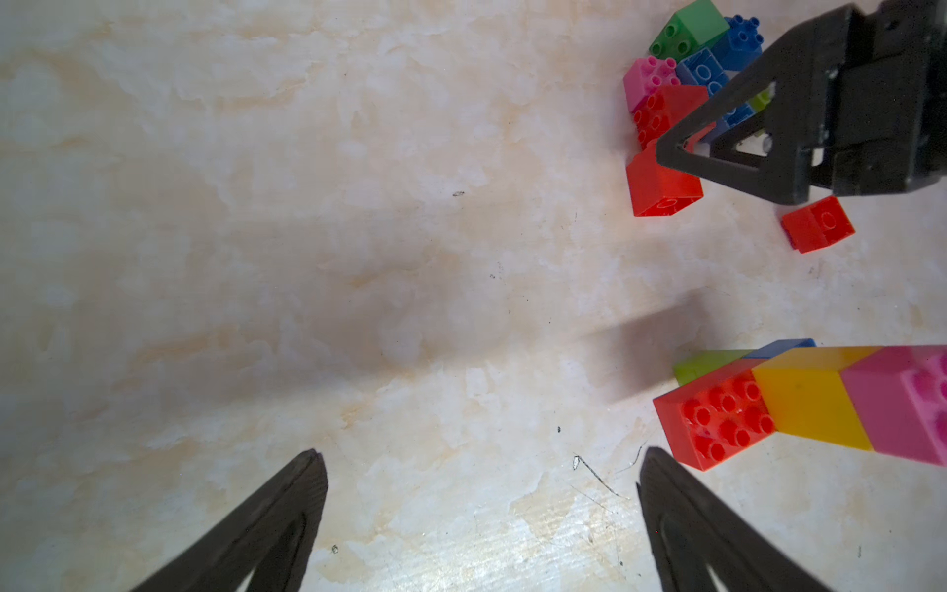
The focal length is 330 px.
Question: Suppose the image is cut down the middle and the two halves trade places. Would the pink brick located at x=652, y=72 then sit in the right-hand half?
Answer: No.

Question: After mirroring the image left-to-right, would the pink brick located at x=652, y=72 sit to the right or left of the yellow brick located at x=807, y=399?
Answer: Right.

Question: Which side of the green brick located at x=695, y=27 is its near side to the gripper, right or left, as the camera sees it?
Answer: Left.

Question: Drag the green brick located at x=695, y=27 horizontally toward the nearest side edge of the frame. Which of its sides is at the front, left or right?
Answer: Right.

